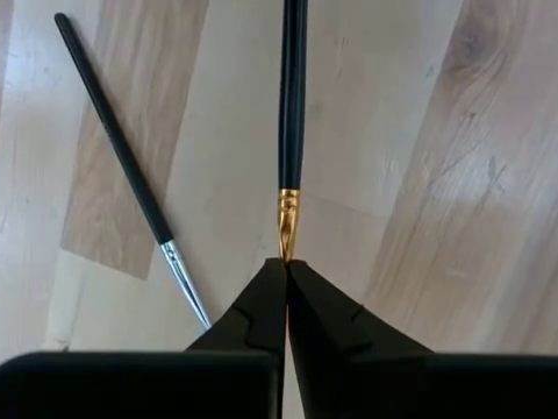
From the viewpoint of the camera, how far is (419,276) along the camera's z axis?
0.140m

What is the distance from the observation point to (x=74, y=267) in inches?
6.57

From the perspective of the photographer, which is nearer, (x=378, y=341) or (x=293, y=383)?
(x=378, y=341)

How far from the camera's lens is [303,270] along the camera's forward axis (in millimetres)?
98

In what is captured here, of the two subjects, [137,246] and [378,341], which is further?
[137,246]

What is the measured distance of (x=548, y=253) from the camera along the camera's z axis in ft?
0.434

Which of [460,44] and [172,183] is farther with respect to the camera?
[172,183]

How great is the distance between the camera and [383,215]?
140 mm

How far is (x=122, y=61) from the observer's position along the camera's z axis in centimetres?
15.1

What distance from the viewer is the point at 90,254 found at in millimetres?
165

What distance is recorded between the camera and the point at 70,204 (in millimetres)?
163

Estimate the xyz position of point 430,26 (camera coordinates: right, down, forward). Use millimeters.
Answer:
(51, -61, 130)

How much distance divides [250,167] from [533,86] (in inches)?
3.84

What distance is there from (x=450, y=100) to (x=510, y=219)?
0.045 metres

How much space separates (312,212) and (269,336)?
8.5cm

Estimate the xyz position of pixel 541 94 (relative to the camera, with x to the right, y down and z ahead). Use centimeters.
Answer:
(8.4, -3.7, 12.7)

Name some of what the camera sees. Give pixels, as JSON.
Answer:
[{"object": "gold-ferruled paintbrush", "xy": [287, 111]}]

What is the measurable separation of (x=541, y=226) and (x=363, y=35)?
3.47 inches
